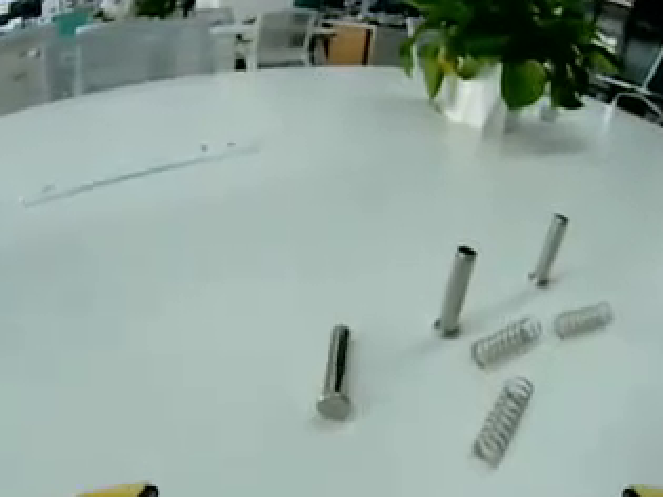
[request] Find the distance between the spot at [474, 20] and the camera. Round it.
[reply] 62 cm
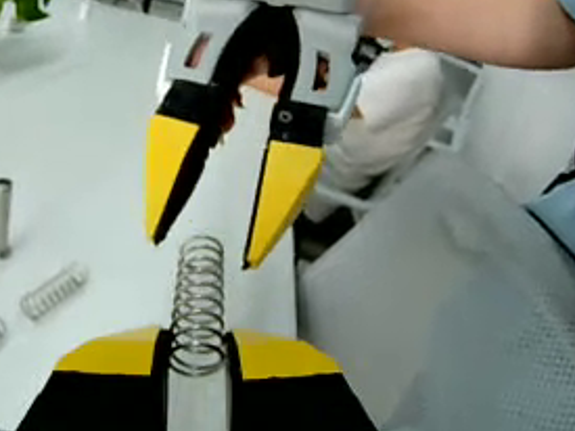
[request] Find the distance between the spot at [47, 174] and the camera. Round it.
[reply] 37 cm
